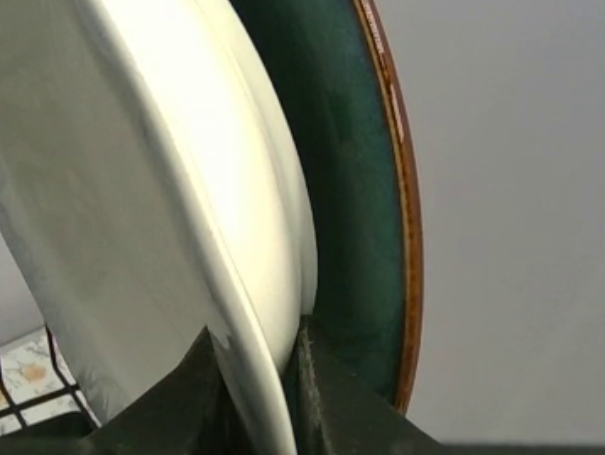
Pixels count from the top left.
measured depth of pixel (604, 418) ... 17.7 inches
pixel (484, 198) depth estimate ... 18.0 inches
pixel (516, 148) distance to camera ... 17.1 inches
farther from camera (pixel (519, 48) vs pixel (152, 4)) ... pixel (519, 48)
